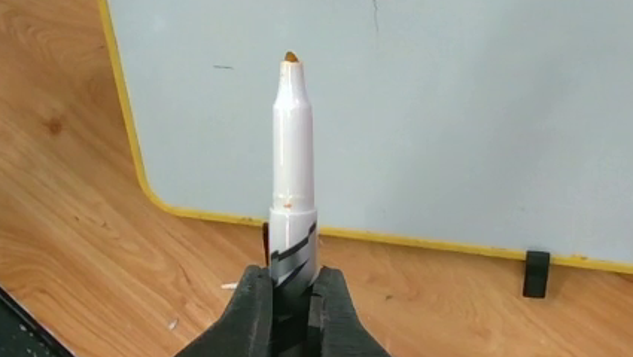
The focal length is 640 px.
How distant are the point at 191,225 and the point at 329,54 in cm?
17.6

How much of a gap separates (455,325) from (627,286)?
10.5 cm

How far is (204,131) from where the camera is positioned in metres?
0.385

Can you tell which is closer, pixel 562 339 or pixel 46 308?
pixel 562 339

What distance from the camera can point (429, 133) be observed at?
13.57 inches

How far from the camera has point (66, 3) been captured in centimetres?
55.3

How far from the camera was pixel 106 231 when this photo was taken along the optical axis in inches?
18.13

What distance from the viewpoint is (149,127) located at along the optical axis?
394 mm

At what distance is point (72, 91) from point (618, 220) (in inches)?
16.09

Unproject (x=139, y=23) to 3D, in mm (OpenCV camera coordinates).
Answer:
(-98, -86, 357)

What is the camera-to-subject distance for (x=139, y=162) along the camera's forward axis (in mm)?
411

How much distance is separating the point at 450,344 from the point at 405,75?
0.167 metres

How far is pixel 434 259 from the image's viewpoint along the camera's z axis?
0.406 meters

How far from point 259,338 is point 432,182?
0.895 ft

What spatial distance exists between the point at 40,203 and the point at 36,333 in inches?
3.88

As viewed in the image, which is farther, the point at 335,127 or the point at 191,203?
the point at 191,203

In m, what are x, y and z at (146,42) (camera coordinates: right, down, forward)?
(-0.095, -0.076, 0.362)

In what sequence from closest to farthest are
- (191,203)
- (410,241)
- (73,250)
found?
1. (410,241)
2. (191,203)
3. (73,250)

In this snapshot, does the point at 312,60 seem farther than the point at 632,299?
No

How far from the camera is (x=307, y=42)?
33.7 centimetres

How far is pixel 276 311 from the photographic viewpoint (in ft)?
0.370

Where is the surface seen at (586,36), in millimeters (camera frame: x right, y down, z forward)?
(126, -66, 297)

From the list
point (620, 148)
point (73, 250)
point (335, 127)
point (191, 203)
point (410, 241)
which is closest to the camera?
point (620, 148)
